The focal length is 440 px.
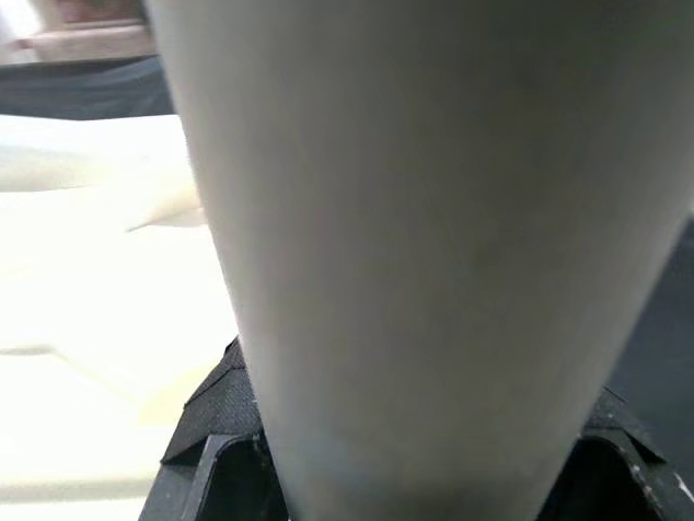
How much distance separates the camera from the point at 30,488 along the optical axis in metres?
0.15

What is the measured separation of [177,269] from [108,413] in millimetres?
99

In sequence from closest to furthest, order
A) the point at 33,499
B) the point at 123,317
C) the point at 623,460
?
the point at 623,460 → the point at 33,499 → the point at 123,317

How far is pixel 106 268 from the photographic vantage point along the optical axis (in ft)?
0.85

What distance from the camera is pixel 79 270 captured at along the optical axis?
0.850 ft

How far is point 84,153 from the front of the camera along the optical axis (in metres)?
0.31

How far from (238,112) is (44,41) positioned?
3.537 ft

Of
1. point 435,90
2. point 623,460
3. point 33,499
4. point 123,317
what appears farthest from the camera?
point 123,317

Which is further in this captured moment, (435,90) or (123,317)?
(123,317)

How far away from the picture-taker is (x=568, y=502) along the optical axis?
0.06 metres

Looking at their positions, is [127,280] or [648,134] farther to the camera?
[127,280]

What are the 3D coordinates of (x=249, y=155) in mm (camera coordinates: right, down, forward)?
(-9, -10, 43)

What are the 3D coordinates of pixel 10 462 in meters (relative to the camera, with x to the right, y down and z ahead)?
(-0.120, 0.072, 0.158)

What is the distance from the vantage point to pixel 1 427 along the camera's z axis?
0.555ft

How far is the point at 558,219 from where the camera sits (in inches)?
1.64

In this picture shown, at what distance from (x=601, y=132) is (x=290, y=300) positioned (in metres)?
0.03

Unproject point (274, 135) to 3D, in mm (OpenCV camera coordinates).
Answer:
(-7, -12, 40)

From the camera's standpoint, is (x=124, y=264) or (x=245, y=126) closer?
(x=245, y=126)

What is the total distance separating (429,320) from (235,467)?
0.04 m

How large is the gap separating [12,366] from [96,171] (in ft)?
0.53

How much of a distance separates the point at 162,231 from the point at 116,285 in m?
0.05

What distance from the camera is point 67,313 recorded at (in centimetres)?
22.6

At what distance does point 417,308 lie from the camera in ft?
0.15
